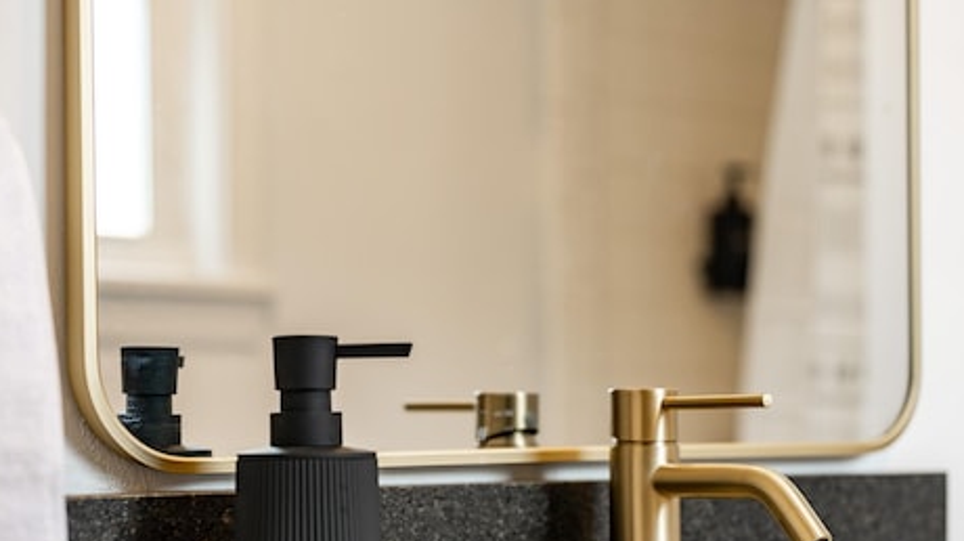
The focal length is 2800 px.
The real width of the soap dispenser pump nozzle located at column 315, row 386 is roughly 0.06 metres.
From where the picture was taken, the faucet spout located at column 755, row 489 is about 1.48 metres away.
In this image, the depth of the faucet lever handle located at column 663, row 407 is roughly 1.54 metres.
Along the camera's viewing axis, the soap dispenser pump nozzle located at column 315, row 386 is 1.37 metres out.
